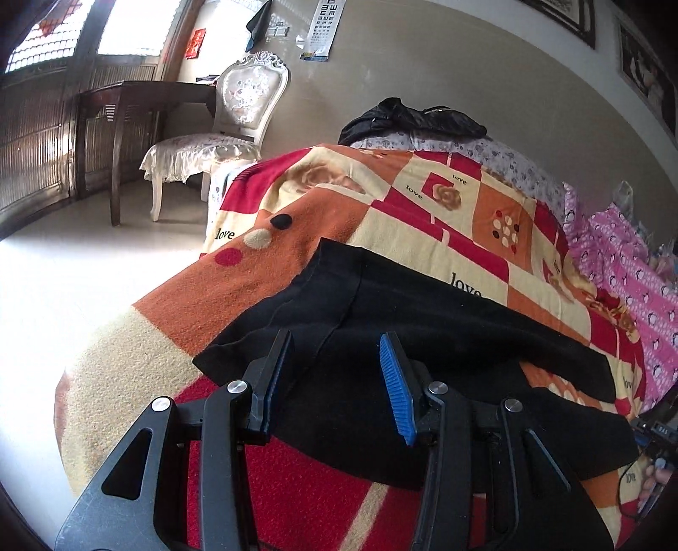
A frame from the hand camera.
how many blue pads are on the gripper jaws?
There are two blue pads.
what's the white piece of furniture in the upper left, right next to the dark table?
an ornate chair
Determine whether pixel column 211, row 105 is located at a distance greater than 80 inches from the camera. (yes/no)
no
How far is pixel column 237, row 187 from me, looking through this camera?
20.9 inches
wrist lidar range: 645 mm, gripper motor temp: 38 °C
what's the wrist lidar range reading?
The wrist lidar range reads 645 mm.
Find the distance between the black jacket located at column 407, row 119 and the camera.
35.0 inches
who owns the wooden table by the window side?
Can't tell who owns the table from a photo.
How far is pixel column 316, row 190 from me, looking through this camera?
16.3 inches
